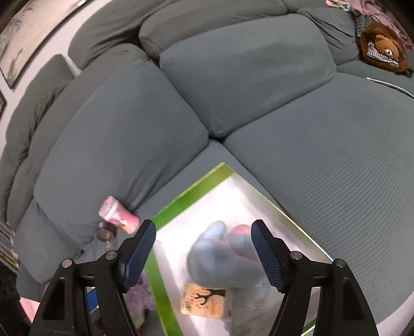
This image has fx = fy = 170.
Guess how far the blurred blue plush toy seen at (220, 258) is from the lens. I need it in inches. 6.3 in
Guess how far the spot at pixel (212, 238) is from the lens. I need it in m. 0.186 m
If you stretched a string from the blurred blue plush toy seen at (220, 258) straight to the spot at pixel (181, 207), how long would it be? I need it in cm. 15.0 cm
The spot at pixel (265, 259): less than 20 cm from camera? yes
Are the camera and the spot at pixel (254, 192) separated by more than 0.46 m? no
